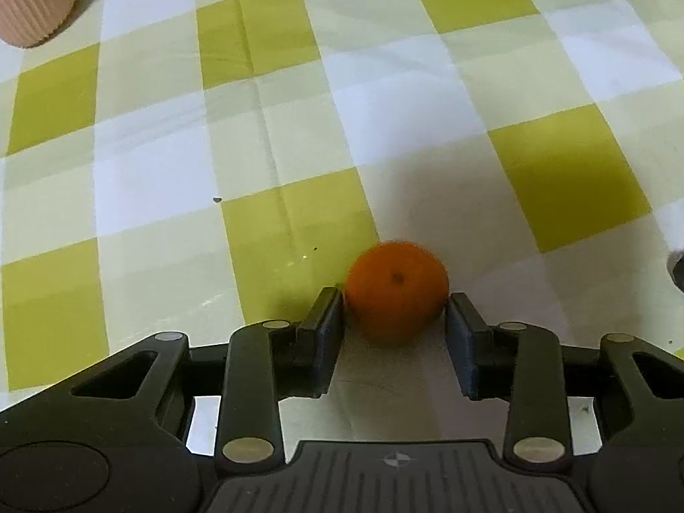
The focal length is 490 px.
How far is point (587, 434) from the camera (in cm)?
14.9
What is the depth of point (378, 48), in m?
0.222
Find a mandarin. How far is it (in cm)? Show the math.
Location: (397, 299)
Endpoints: (357, 327), (431, 253)
Apparent size = √((431 − 357)² + (327 − 253)²) = 105 px
True size ≈ 3.2 cm
Depth = focal length × true size ÷ apparent size = 490 × 3.2 ÷ 105 = 14.9 cm
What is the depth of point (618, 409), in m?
0.074
